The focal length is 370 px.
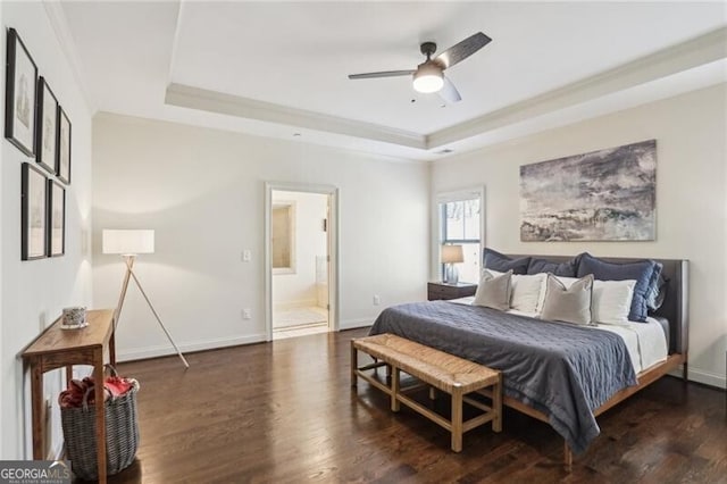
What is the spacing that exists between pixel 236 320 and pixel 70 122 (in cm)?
268

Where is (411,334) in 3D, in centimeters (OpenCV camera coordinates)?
(43, 82, 333)

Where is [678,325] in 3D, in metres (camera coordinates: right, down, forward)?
(2.78, 0.74, 3.30)

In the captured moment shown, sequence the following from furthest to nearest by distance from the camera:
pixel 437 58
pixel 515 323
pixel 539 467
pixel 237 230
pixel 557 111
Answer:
pixel 237 230 > pixel 557 111 > pixel 515 323 > pixel 437 58 > pixel 539 467

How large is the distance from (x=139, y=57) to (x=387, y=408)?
3.22 metres

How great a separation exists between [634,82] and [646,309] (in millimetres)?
1957

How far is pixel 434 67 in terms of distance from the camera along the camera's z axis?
268cm

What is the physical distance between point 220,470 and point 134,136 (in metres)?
3.48

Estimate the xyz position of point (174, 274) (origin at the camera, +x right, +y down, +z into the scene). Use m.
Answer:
(-2.13, 0.36, 4.22)

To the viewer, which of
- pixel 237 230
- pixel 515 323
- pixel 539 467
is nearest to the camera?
pixel 539 467

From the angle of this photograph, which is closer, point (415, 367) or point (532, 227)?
point (415, 367)

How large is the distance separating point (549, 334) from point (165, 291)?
12.6 feet

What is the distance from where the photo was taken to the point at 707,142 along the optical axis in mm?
3254

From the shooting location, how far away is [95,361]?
1787 millimetres

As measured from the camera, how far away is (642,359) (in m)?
2.88

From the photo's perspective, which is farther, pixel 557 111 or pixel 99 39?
pixel 557 111

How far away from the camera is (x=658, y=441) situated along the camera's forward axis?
241cm

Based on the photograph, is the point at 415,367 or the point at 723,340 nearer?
the point at 415,367

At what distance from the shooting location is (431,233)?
20.5ft

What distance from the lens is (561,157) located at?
4.30m

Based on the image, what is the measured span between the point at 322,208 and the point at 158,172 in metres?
3.92

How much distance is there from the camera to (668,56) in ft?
9.78

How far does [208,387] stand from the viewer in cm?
331
